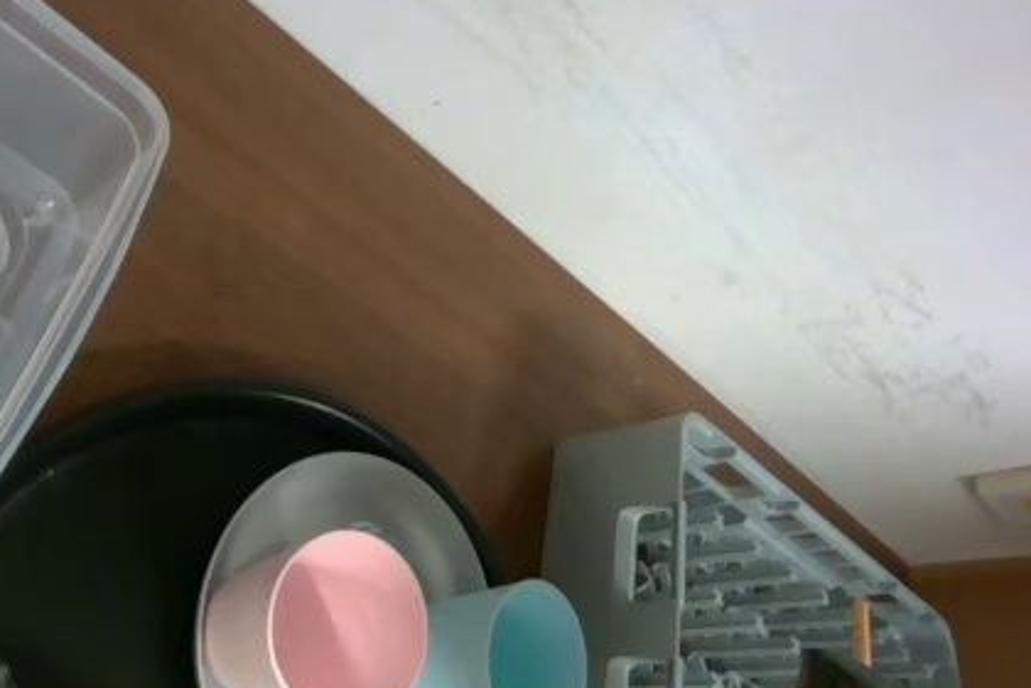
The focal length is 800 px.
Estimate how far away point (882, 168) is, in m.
0.517
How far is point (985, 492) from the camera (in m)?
0.827
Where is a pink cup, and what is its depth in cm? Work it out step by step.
Position in the image: (315, 632)
Edges: (227, 584), (422, 658)
Size in the image = √((422 - 227)² + (658 - 584)²) = 209 px
Real size ≈ 9.3 cm
Distance = focal length · real size / size in the image = 800 · 9.3 / 209 = 35.6 cm
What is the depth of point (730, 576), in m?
0.673
